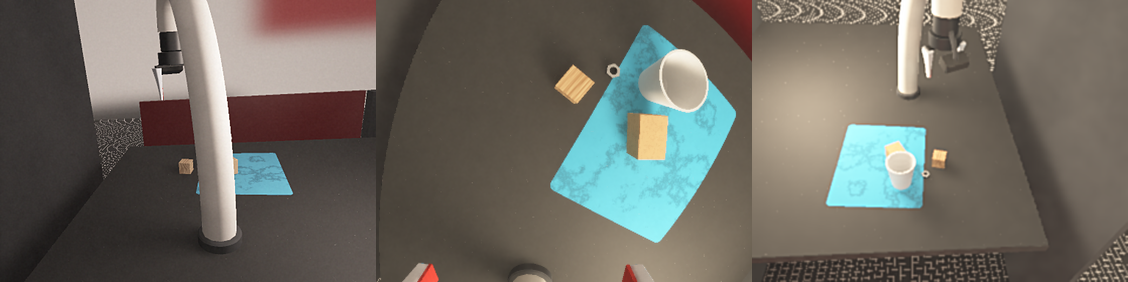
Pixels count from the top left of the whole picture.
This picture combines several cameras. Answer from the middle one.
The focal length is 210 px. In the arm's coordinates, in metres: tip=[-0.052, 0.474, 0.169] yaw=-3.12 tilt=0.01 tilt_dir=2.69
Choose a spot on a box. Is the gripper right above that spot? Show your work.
Box: pixel (646, 136)
Spot straight below the gripper: (540, 147)
Offset right in the image ≈ 0.145 m
Offset up in the image ≈ 0.021 m
Image right, in the arm's axes = (cos(yaw), sin(yaw)) = (cos(-3.12), sin(-3.12)) = (-1.000, -0.022)
Image up, in the arm's axes = (-sin(yaw), cos(yaw)) = (0.022, -1.000)
Move = offset right × image right + offset up × image up = 0.145 × (-1.000, -0.022) + 0.021 × (0.022, -1.000) = (-0.145, -0.024) m
Goal = tip + move = (-0.052, 0.474) + (-0.145, -0.024) = (-0.197, 0.450) m
Length of the move = √((-0.145)² + (-0.024)²) = 0.147 m
Lined up (within 0.02 m)? 0.147 ≥ 0.02, so no
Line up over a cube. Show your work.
Cube: pixel (574, 84)
Spot straight below the gripper: (540, 147)
Offset right in the image ≈ 0.048 m
Offset up in the image ≈ 0.088 m
Image right, in the arm's axes = (cos(yaw), sin(yaw)) = (cos(-3.12), sin(-3.12)) = (-1.000, -0.022)
Image up, in the arm's axes = (-sin(yaw), cos(yaw)) = (0.022, -1.000)
Move = offset right × image right + offset up × image up = 0.048 × (-1.000, -0.022) + 0.088 × (0.022, -1.000) = (-0.046, -0.089) m
Goal = tip + move = (-0.052, 0.474) + (-0.046, -0.089) = (-0.098, 0.385) m
Length of the move = √((-0.046)² + (-0.089)²) = 0.100 m
Lined up before the move (within 0.02 m)? 0.100 ≥ 0.02, so no
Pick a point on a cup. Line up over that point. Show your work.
Cup: pixel (677, 82)
Spot straight below the gripper: (540, 147)
Offset right in the image ≈ 0.208 m
Offset up in the image ≈ 0.103 m
Image right, in the arm's axes = (cos(yaw), sin(yaw)) = (cos(-3.12), sin(-3.12)) = (-1.000, -0.022)
Image up, in the arm's axes = (-sin(yaw), cos(yaw)) = (0.022, -1.000)
Move = offset right × image right + offset up × image up = 0.208 × (-1.000, -0.022) + 0.103 × (0.022, -1.000) = (-0.206, -0.108) m
Goal = tip + move = (-0.052, 0.474) + (-0.206, -0.108) = (-0.258, 0.366) m
Length of the move = √((-0.206)² + (-0.108)²) = 0.233 m
Lined up before the move (within 0.02 m)? 0.233 ≥ 0.02, so no
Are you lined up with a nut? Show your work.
Nut: pixel (616, 70)
Spot straight below the gripper: (540, 147)
Offset right in the image ≈ 0.116 m
Offset up in the image ≈ 0.114 m
Image right, in the arm's axes = (cos(yaw), sin(yaw)) = (cos(-3.12), sin(-3.12)) = (-1.000, -0.022)
Image up, in the arm's axes = (-sin(yaw), cos(yaw)) = (0.022, -1.000)
Move = offset right × image right + offset up × image up = 0.116 × (-1.000, -0.022) + 0.114 × (0.022, -1.000) = (-0.113, -0.117) m
Goal = tip + move = (-0.052, 0.474) + (-0.113, -0.117) = (-0.165, 0.357) m
Length of the move = √((-0.113)² + (-0.117)²) = 0.163 m
Lined up (within 0.02 m)? 0.163 ≥ 0.02, so no
